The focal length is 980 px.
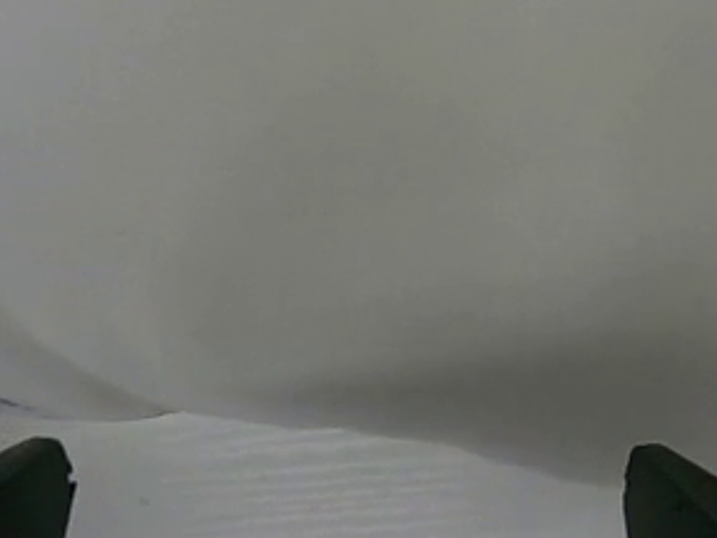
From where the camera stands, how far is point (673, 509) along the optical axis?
0.411 feet

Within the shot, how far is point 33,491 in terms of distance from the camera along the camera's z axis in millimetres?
136

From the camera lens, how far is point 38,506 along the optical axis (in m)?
0.139

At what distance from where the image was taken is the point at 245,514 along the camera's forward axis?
13.43 inches

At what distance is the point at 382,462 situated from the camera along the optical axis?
32.8cm

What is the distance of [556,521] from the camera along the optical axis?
315mm

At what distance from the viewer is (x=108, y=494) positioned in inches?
13.94

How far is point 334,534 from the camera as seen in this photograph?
33.4cm
